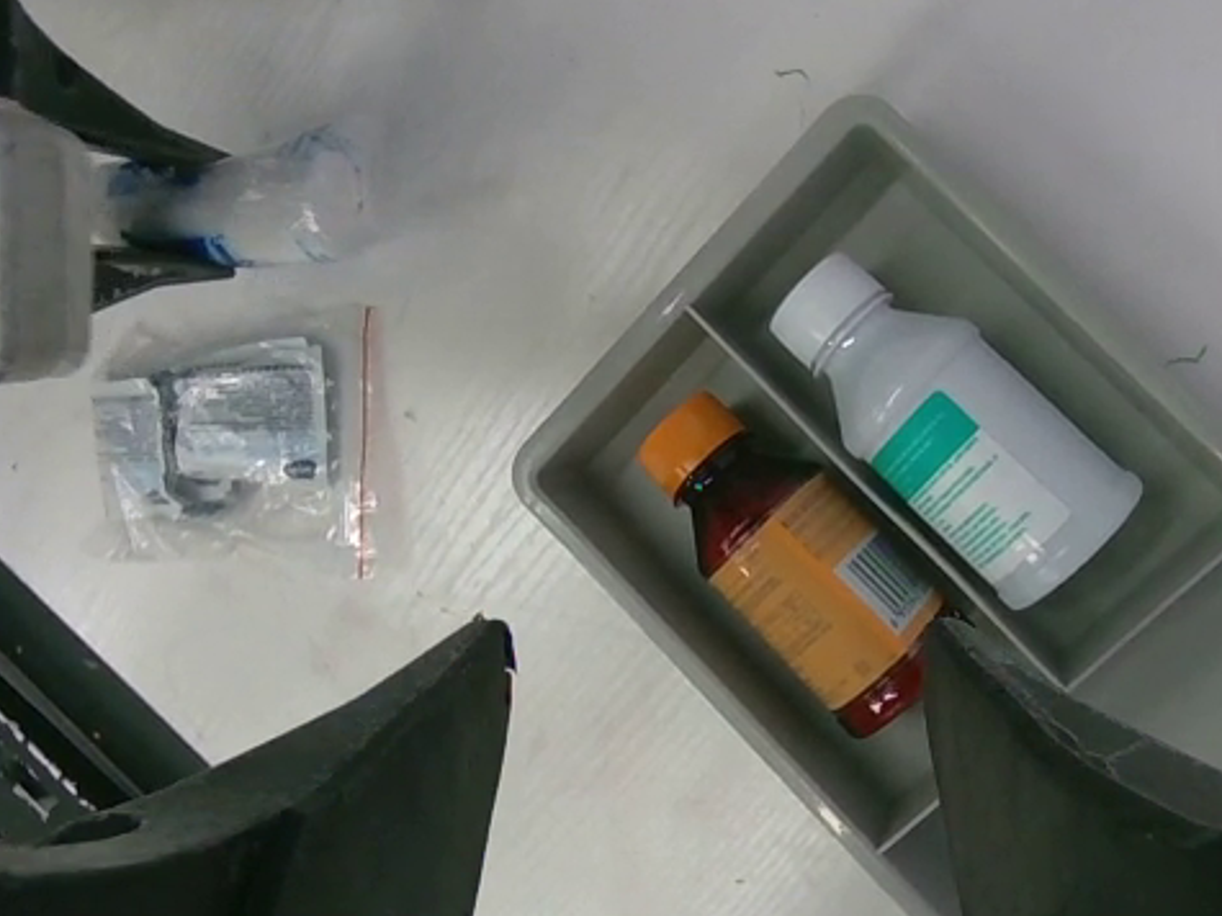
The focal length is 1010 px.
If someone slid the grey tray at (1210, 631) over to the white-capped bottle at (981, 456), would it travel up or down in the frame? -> Up
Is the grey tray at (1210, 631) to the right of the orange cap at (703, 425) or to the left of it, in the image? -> Right
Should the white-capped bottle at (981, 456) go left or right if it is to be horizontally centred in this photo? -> Left
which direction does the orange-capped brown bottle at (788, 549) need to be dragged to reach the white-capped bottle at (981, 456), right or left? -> Right
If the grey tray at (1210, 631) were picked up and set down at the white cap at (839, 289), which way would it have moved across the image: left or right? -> Left
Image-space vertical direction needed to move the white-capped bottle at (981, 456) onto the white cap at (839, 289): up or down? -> Up
